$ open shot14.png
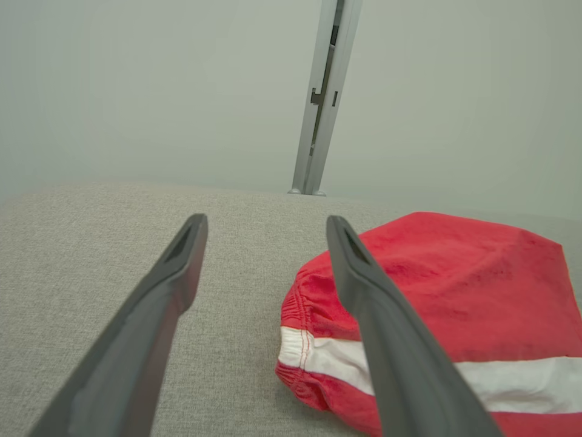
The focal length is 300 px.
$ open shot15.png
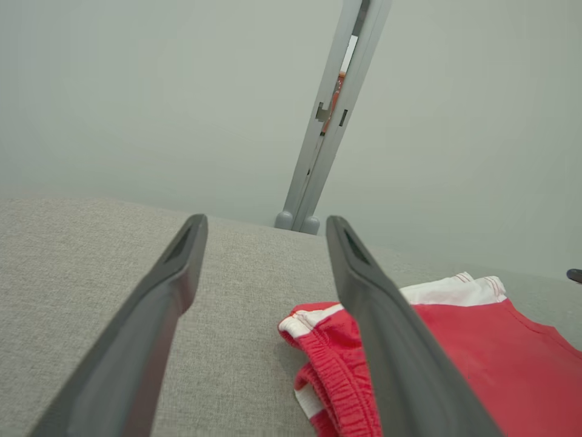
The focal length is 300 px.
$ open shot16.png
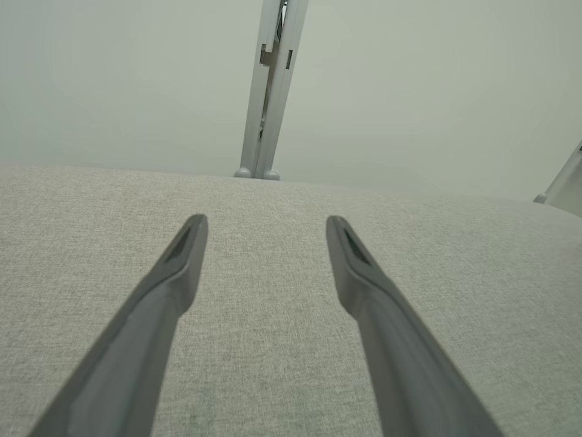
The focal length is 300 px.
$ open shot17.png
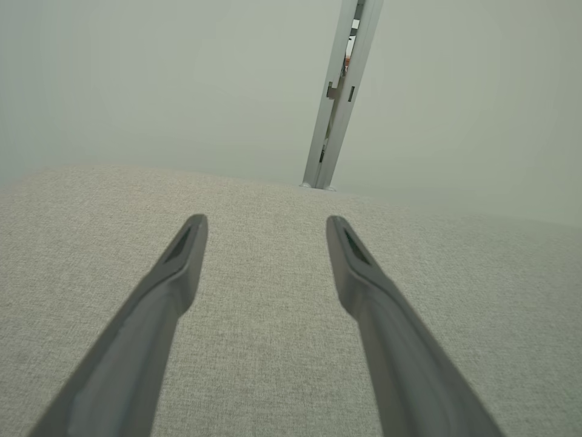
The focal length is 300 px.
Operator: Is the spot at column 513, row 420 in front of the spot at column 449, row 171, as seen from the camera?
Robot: Yes
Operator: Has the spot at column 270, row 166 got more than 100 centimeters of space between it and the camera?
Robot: No
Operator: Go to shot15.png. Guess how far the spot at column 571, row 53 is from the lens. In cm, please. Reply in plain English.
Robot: It's about 62.7 centimeters away.
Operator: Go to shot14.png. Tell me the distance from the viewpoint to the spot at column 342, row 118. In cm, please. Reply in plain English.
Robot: I'd say 74.4 centimeters.
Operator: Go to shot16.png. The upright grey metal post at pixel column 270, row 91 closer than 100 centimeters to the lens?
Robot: Yes
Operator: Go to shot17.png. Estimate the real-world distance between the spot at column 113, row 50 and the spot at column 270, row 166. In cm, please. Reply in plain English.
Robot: Looks like 46.2 centimeters.
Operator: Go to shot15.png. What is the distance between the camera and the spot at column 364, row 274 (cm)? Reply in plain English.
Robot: It's about 8.3 centimeters away.
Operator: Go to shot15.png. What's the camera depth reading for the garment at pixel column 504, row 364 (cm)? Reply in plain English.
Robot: Somewhere near 28.5 centimeters.
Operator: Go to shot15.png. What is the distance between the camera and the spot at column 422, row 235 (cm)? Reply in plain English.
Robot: Looks like 82.1 centimeters.
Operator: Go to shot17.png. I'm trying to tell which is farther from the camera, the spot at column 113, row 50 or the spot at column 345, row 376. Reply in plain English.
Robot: The spot at column 113, row 50 is more distant.
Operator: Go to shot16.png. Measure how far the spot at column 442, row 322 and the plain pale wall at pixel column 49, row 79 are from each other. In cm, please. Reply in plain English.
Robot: Estimated: 69.3 centimeters.
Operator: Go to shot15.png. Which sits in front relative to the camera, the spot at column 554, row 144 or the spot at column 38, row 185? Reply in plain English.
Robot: The spot at column 38, row 185 is in front.
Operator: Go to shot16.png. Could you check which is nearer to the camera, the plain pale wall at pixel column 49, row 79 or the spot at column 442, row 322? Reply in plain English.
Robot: That's the spot at column 442, row 322.
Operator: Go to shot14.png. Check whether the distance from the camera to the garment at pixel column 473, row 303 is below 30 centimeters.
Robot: Yes
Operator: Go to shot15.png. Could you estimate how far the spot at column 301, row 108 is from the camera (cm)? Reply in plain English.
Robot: It's roughly 61.2 centimeters from the lens.
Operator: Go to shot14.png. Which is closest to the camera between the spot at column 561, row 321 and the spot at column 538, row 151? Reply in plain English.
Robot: Looks like the spot at column 561, row 321.
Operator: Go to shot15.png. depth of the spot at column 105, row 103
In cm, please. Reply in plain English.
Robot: It's roughly 54.9 centimeters from the lens.
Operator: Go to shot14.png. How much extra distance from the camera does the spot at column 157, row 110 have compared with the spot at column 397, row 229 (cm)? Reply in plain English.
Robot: Estimated 38.0 centimeters.
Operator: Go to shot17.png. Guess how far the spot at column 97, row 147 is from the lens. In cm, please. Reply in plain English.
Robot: I'd estimate 71.5 centimeters.
